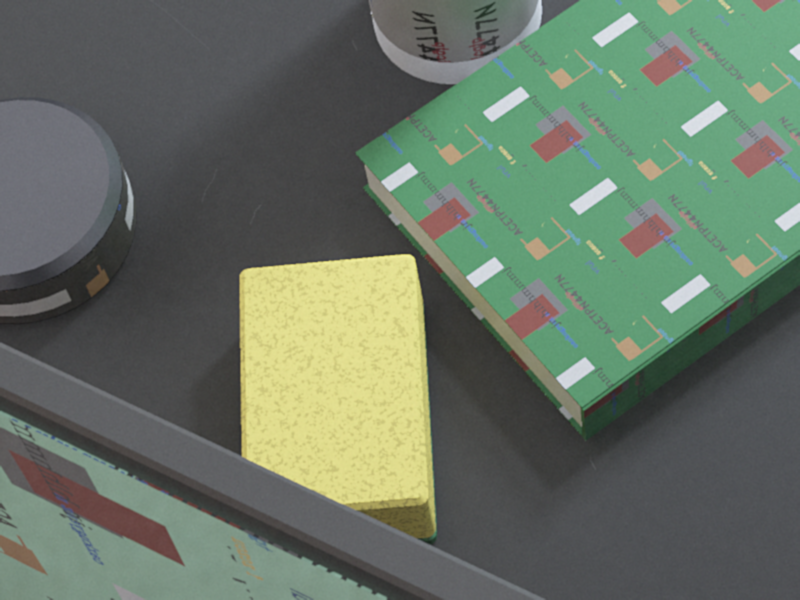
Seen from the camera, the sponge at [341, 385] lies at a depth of 78.5 cm.
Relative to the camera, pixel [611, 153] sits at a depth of 83.4 cm.
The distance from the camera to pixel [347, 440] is 77.4 cm.
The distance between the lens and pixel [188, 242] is 86.5 cm.
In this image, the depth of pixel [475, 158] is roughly 83.9 cm.
